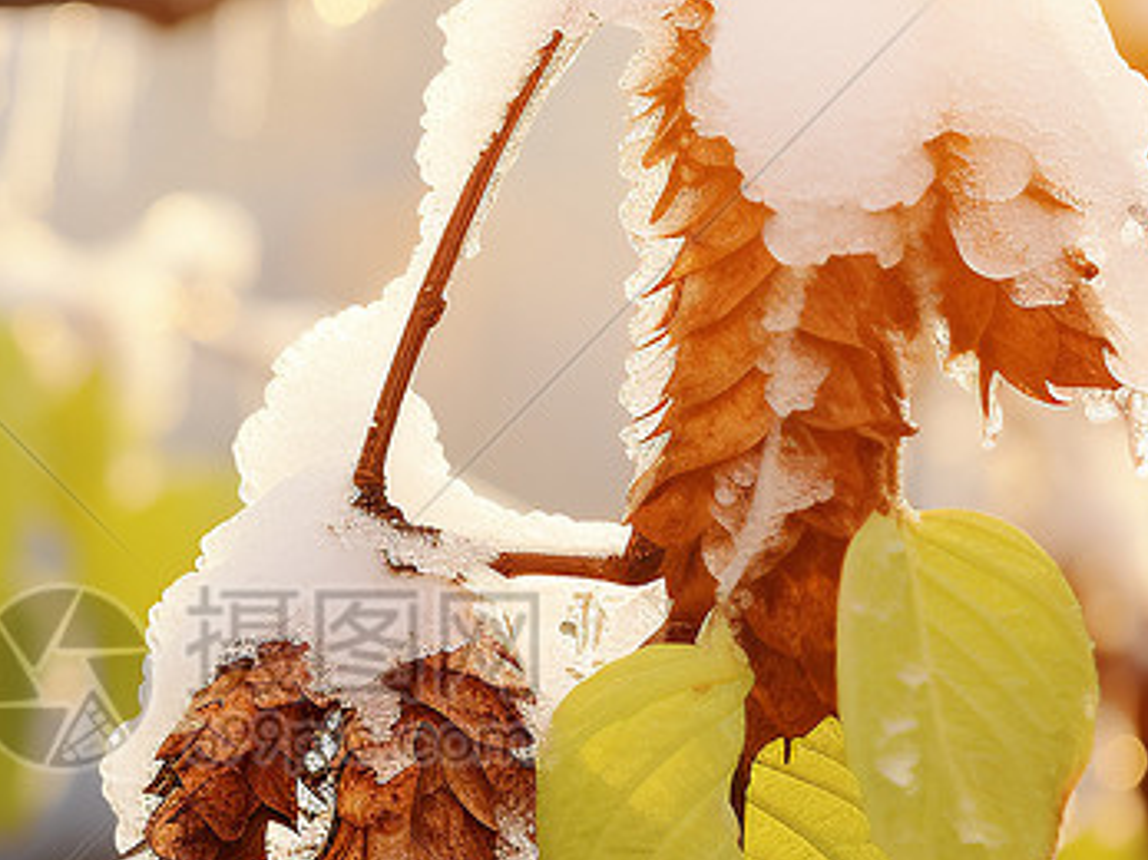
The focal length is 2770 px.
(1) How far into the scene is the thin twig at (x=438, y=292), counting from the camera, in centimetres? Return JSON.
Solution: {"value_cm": 23.4}
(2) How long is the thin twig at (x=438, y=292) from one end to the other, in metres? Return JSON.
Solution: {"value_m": 0.044}
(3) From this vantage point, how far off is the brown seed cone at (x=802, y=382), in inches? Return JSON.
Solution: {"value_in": 8.8}
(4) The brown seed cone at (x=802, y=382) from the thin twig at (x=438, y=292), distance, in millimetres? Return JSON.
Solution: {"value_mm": 32}
